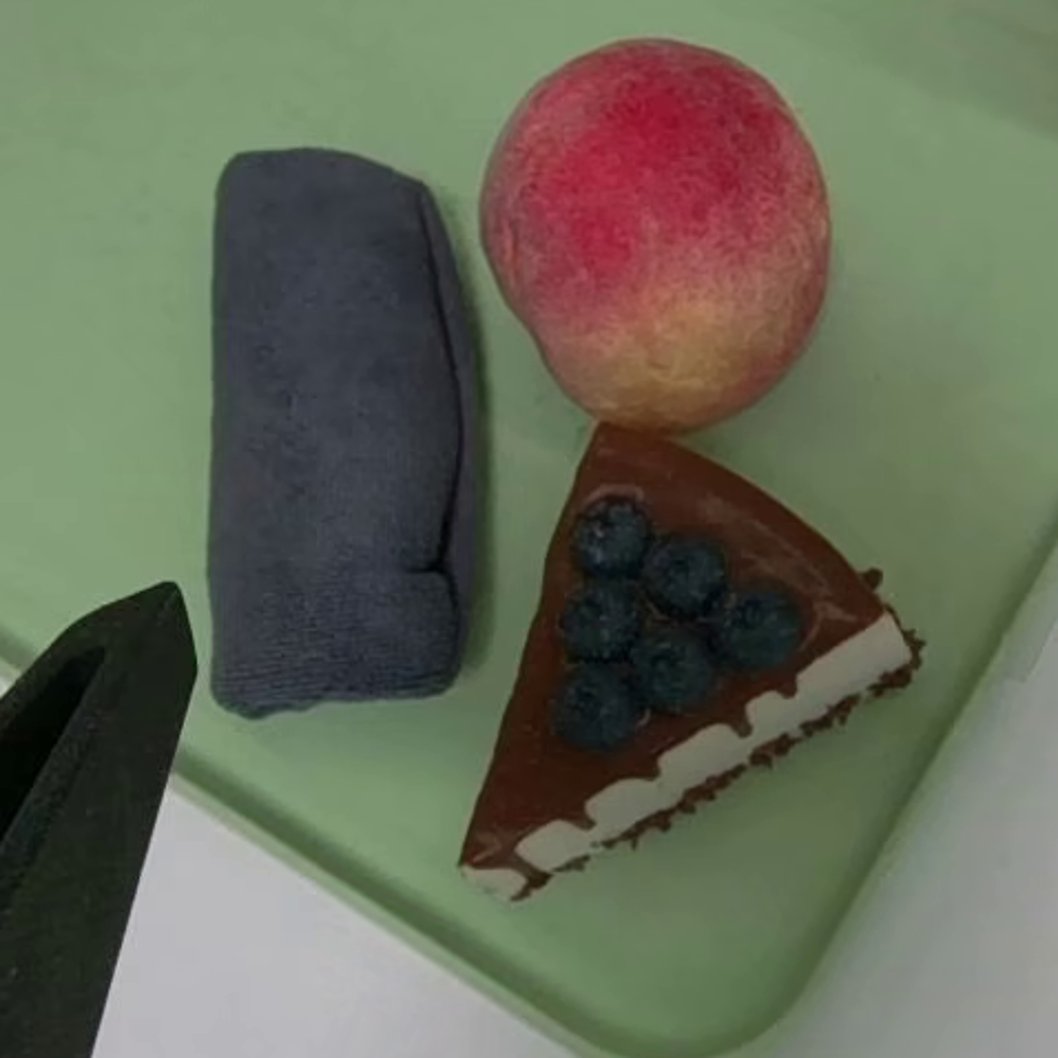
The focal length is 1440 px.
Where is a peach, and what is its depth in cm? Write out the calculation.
Position in the image: (654, 187)
Edges: (562, 66), (763, 392)
Apparent size = sqrt((763 - 562)^2 + (392 - 66)^2) = 383 px
Real size ≈ 7.4 cm
Depth = focal length * real size / apparent size = 1440 * 7.4 / 383 = 27.8 cm
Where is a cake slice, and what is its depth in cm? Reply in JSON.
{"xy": [713, 640], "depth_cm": 26.2}
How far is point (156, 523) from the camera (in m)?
0.345
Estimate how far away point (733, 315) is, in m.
0.276
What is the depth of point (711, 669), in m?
0.259
